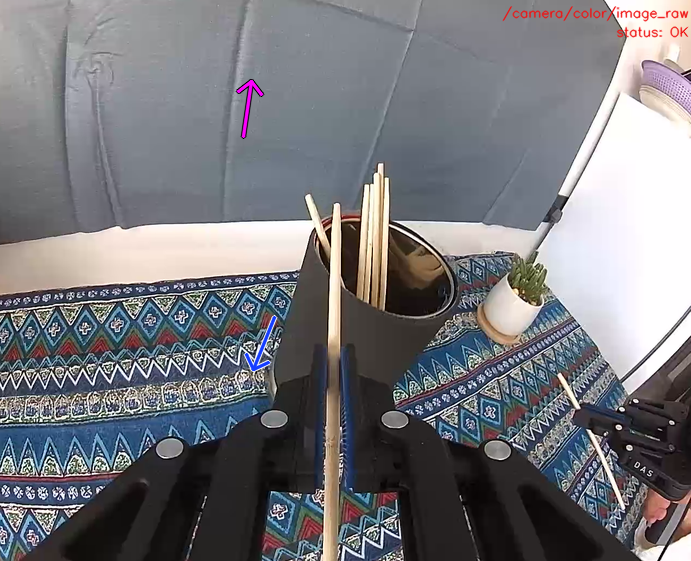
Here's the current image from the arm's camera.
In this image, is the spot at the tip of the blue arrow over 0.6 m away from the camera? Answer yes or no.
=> no
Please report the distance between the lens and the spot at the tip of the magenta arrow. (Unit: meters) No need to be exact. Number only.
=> 0.31
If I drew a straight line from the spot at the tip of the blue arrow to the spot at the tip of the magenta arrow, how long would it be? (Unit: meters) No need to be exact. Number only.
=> 0.30
